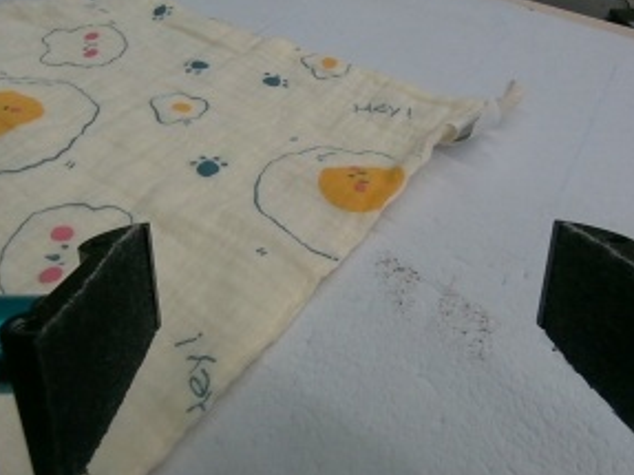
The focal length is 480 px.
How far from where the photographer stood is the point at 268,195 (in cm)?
20.9

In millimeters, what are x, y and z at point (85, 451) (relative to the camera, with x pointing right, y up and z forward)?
(-35, -32, 71)

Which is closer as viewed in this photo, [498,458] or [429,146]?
[498,458]

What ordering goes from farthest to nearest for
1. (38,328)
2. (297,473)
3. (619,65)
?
(619,65), (297,473), (38,328)

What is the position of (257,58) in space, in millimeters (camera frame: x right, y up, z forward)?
(-37, 109, 289)

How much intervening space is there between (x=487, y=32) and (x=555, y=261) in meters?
0.286

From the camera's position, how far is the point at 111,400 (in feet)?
0.262

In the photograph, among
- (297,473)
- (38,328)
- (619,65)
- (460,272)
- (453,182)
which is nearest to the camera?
(38,328)

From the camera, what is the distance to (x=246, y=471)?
0.135m

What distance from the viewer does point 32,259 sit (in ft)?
0.583

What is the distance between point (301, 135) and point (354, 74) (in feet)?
0.230

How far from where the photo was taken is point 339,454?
0.459 ft

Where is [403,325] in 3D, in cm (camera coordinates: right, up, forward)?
(3.0, -3.1, 17.0)

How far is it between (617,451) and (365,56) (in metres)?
0.240

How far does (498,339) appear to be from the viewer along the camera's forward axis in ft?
0.557

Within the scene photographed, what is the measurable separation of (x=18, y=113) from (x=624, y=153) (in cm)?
30.9

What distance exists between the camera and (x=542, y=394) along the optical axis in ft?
0.516

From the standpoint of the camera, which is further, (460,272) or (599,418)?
(460,272)

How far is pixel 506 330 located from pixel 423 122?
12.5 cm

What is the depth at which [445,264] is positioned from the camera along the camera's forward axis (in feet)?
0.626

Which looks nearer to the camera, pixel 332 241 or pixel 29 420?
pixel 29 420

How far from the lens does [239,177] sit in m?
0.216

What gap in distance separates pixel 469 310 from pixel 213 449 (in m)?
0.100
